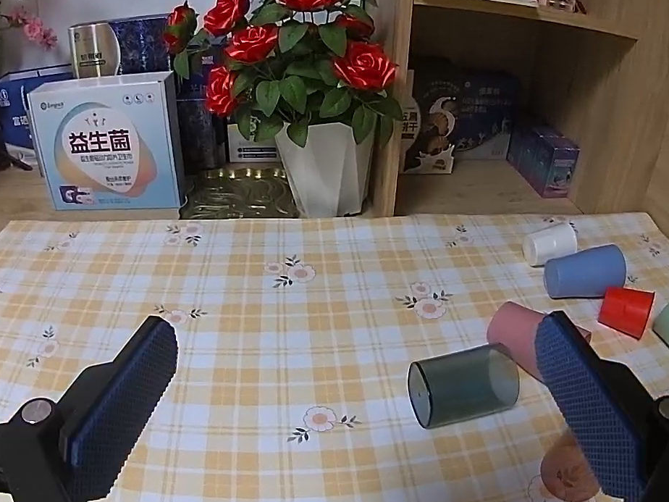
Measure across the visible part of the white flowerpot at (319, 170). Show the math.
Actual size ≈ 13.1 cm
Opposite edges: (287, 173), (368, 166)
Size in the image = √((368 - 287)² + (173 - 166)²) = 81 px
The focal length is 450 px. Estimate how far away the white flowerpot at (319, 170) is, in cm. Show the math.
Depth = focal length · actual size / size in the image = 450 · 13.1 / 81 = 72.8 cm
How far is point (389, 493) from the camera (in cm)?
31.8
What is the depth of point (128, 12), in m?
0.849
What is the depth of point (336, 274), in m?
0.591
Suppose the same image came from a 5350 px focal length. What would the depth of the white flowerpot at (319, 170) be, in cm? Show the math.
Depth = focal length · actual size / size in the image = 5350 · 13.1 / 81 = 865.2 cm
